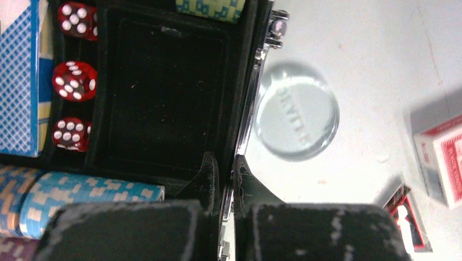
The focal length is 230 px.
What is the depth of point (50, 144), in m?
0.14
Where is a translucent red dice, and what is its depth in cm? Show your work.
Position in the image: (74, 74)
Endpoints: (74, 61), (74, 101)
Span in pixels = 101 − 61 = 40 px
Physical span ≈ 2.4 cm
Distance = focal length × physical span / span in pixels = 230 × 2.4 / 40 = 13.8 cm
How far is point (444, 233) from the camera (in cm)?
21.8
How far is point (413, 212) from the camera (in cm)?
20.1
